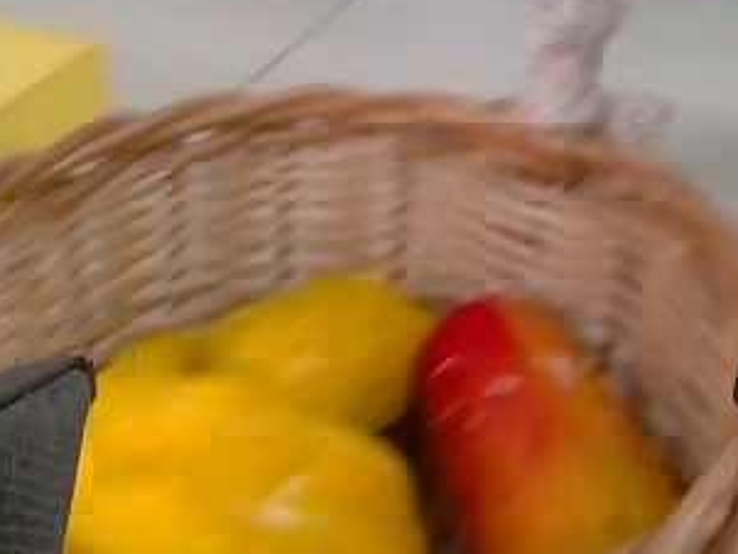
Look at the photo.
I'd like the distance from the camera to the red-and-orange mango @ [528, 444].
0.226 m.

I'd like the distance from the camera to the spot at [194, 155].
0.269 m.

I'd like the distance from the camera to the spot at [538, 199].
0.258 m.

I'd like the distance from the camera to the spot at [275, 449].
0.196 m.

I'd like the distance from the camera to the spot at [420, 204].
0.279 m.

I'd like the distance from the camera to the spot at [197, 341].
0.268 m.

